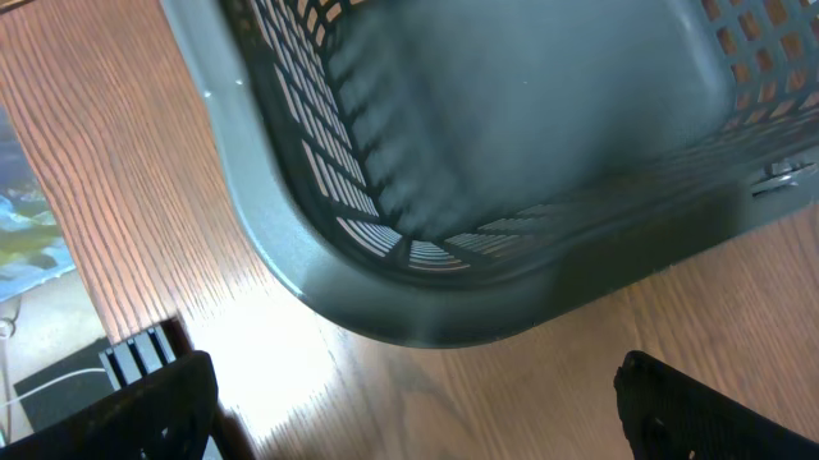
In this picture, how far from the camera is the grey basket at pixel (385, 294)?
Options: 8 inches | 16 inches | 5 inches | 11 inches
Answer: 5 inches
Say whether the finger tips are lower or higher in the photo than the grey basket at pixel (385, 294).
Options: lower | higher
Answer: lower
